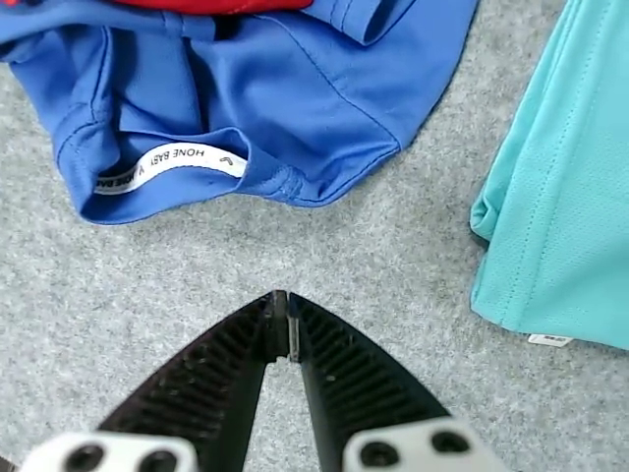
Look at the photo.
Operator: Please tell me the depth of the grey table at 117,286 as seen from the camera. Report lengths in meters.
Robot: 0.215 meters
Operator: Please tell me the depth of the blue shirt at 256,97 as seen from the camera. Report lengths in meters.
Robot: 0.176 meters
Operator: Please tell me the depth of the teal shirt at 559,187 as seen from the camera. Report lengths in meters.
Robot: 0.158 meters
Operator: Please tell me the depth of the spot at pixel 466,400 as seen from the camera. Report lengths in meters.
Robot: 0.194 meters
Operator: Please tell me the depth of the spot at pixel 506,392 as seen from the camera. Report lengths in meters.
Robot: 0.191 meters
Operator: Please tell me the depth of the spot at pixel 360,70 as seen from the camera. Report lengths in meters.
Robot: 0.171 meters
